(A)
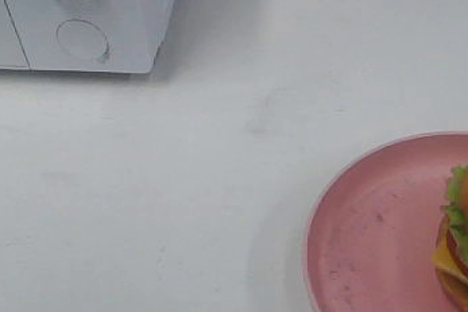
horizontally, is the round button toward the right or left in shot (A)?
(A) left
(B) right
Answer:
A
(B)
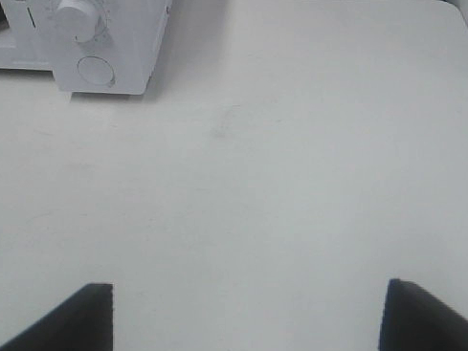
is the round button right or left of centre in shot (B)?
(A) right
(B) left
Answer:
B
